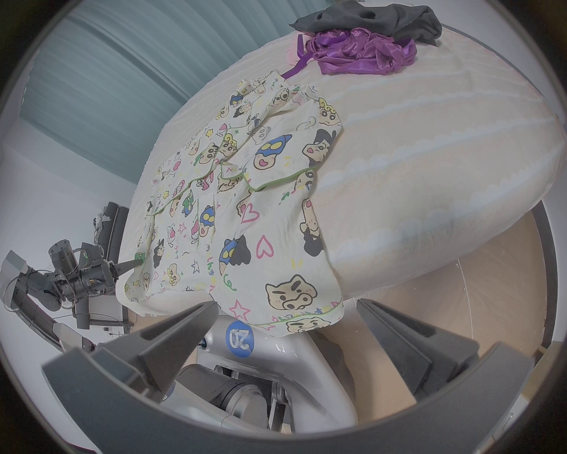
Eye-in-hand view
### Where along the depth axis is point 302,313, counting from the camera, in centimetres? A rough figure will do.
15 cm.

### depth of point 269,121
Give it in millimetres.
237 mm.

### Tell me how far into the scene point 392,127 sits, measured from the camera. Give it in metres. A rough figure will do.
0.14 m.

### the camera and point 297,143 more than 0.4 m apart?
Nope.

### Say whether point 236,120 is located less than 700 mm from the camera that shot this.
Yep.

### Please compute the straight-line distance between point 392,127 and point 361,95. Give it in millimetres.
88 mm.

